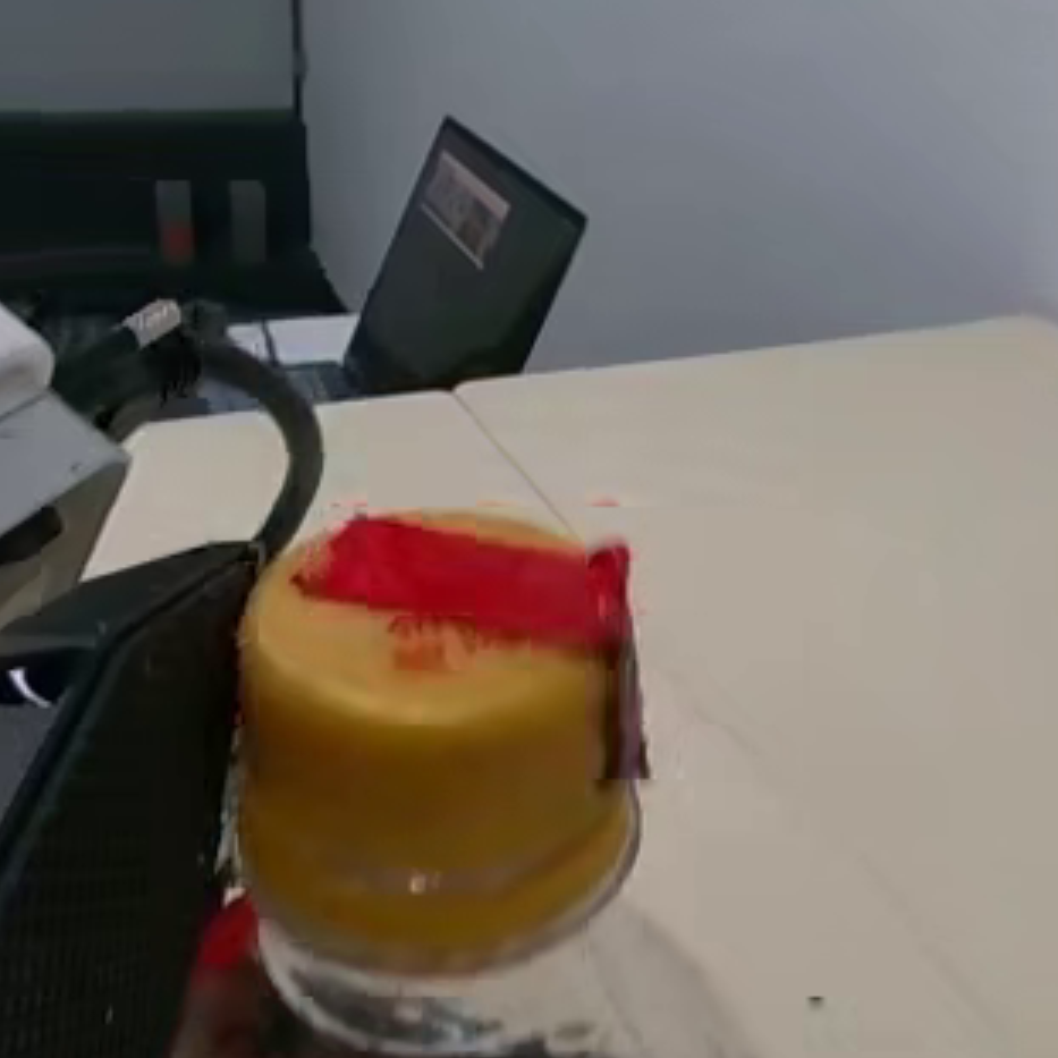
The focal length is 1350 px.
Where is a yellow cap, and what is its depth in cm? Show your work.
Pixel: (437, 818)
Edge pixels: (247, 752), (608, 759)
Size in the image = √((608 − 247)² + (759 − 752)²) = 361 px
Real size ≈ 2.4 cm
Distance = focal length × real size / size in the image = 1350 × 2.4 / 361 = 9.0 cm
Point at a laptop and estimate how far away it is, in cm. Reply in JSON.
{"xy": [484, 246], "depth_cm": 92.3}
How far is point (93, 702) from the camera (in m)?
0.073
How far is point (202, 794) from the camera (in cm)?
8.8
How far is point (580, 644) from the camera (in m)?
0.092
